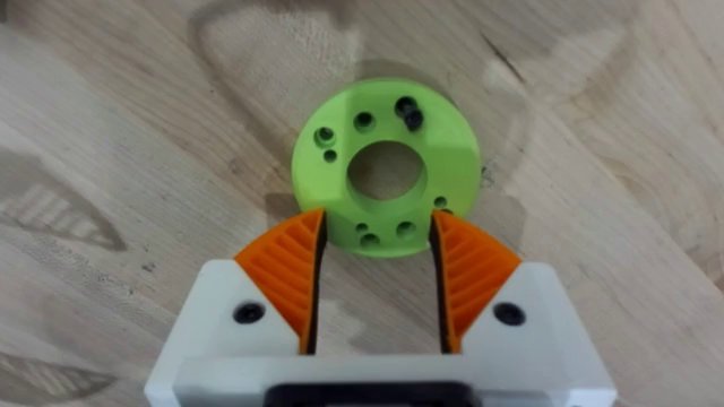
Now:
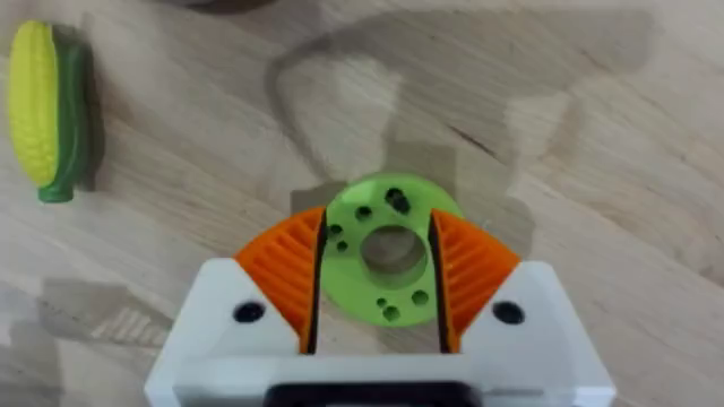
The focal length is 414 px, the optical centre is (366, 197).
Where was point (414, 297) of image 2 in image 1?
[399, 228]
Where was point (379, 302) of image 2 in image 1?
[359, 227]
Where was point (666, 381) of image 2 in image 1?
[618, 350]
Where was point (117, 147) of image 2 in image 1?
out of view
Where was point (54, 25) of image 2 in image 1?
out of view
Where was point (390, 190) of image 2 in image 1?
[402, 99]
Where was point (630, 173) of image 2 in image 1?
[658, 135]
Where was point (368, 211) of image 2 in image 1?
[369, 120]
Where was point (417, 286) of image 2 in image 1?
[406, 216]
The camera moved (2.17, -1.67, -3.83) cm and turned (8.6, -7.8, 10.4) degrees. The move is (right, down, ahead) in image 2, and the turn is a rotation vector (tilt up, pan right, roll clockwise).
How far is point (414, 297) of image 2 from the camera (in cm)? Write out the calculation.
In image 1: (399, 228)
Lens distortion: small
Corrected for the turn = (399, 228) rotated by (-8.6, 7.8, -10.4) degrees = (469, 281)
Parallax in x = 469 - 414 = 55 px
Pixels from centre = 469 - 366 = 103 px
Depth = (focal length · move right - pixels from centre · move ahead) / parallax = (414 · 2.17 - 103 · (-3.83)) / 55 = (898.38 - (-394.49)) / 55 = 1292.87 / 55 = 23.5 cm
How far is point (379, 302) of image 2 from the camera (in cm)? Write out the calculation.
In image 1: (359, 227)
Lens distortion: small
Corrected for the turn = (359, 227) rotated by (-8.6, 7.8, -10.4) degrees = (427, 286)
Parallax in x = 427 - 379 = 48 px
Pixels from centre = 427 - 366 = 61 px
Depth = (focal length · move right - pixels from centre · move ahead) / parallax = (414 · 2.17 - 61 · (-3.83)) / 48 = (898.38 - (-233.63)) / 48 = 1132.01 / 48 = 23.6 cm
